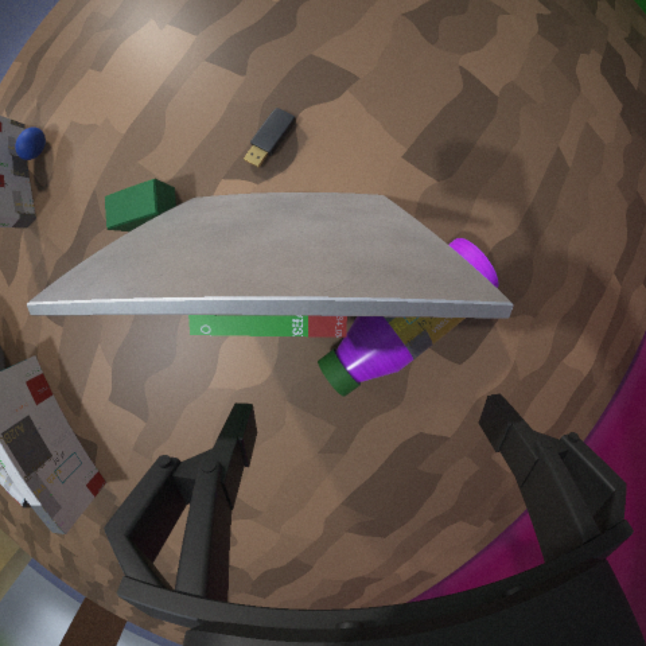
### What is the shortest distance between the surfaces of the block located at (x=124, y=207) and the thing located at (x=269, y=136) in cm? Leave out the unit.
6

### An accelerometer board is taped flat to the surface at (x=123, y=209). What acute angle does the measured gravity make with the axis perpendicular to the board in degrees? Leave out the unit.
0

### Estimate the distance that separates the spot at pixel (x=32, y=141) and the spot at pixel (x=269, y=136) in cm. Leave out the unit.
23

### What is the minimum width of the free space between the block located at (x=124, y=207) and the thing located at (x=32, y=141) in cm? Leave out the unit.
13

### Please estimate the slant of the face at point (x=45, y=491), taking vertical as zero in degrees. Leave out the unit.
0

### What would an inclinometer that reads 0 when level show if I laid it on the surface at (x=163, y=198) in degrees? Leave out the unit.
89

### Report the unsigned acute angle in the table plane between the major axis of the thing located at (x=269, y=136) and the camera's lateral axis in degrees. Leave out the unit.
58

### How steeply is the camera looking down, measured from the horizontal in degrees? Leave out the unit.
78

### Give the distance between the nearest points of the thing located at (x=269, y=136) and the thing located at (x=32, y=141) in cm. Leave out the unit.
21

